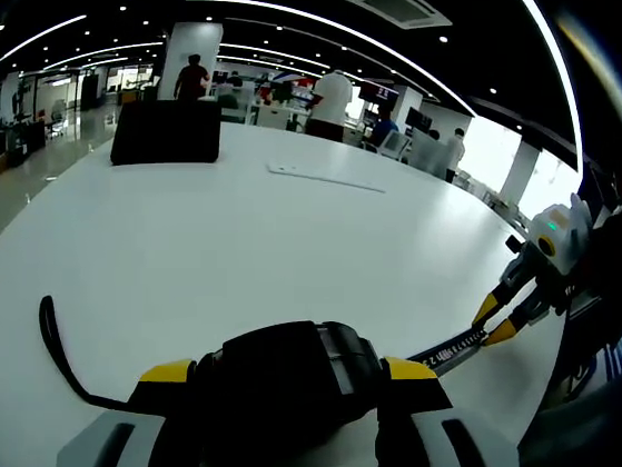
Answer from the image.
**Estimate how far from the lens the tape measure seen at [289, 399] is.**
59 millimeters

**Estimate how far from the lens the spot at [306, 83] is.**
5472 millimeters

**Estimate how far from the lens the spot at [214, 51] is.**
3766 millimeters

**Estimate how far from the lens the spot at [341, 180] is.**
539 millimeters

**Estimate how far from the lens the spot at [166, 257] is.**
196 millimeters

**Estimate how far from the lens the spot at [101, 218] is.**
204 millimeters

